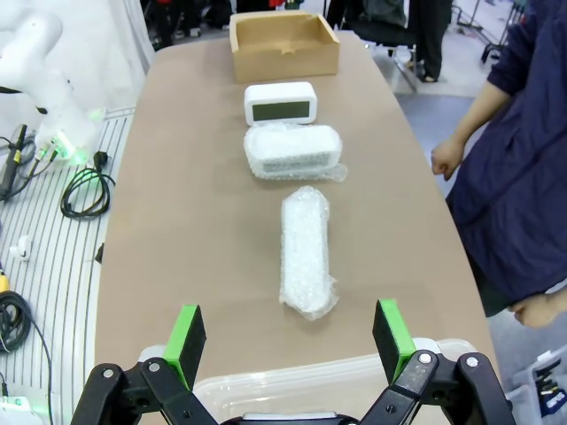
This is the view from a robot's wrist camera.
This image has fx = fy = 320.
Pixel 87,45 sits 143.3 centimetres from the camera.
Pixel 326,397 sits 37.5 centimetres from the camera.
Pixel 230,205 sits 52.8 centimetres from the camera.
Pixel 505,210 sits 48.2 centimetres from the camera.
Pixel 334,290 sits 44.8 centimetres from the camera.
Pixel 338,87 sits 69.4 centimetres from the camera.
